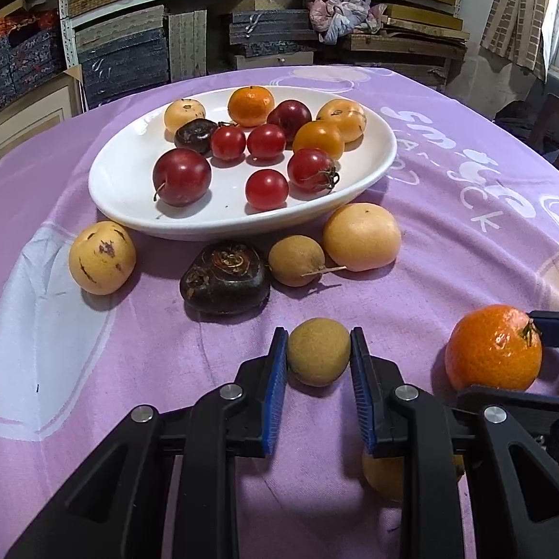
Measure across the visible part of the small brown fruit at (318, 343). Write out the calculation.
Actual span ≈ 2.9 cm
Edge pixels: (316, 388), (320, 317)
Span in pixels = sqrt((320 - 316)^2 + (388 - 317)^2) = 71 px
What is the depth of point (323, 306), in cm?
15.5
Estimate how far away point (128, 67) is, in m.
0.83
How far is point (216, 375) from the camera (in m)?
0.12
